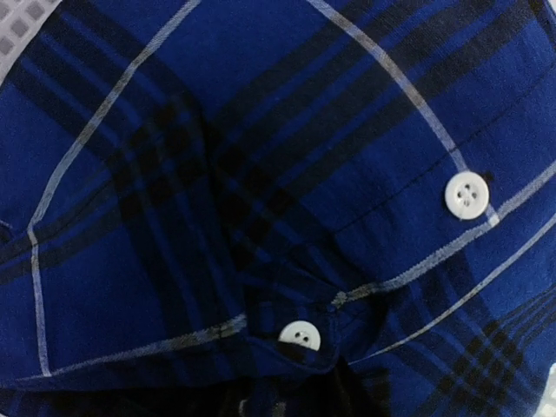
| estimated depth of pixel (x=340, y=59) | 70 mm. |
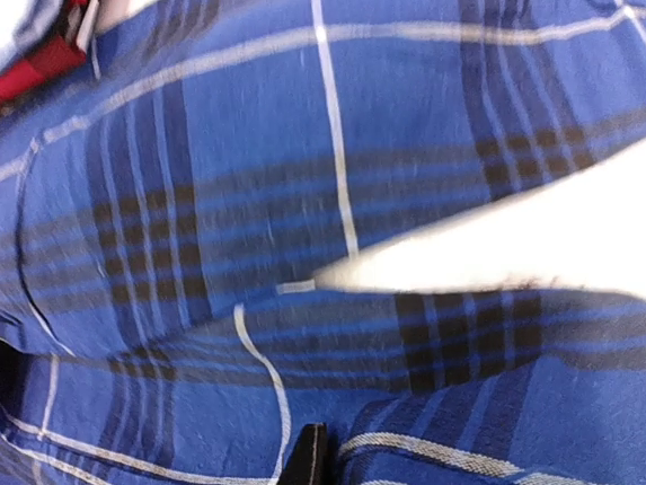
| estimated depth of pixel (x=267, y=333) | 120 mm. |
